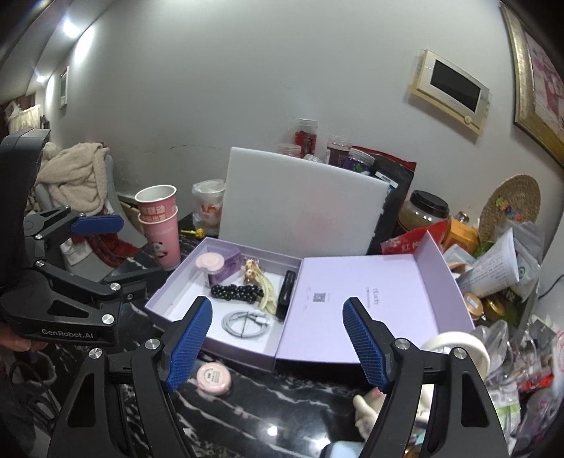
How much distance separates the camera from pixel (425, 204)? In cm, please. The distance between the lens and pixel (425, 204) is 42.1cm.
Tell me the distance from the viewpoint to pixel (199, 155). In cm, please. Pixel (199, 155) sits 69.9cm from the camera.
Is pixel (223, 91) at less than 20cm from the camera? no
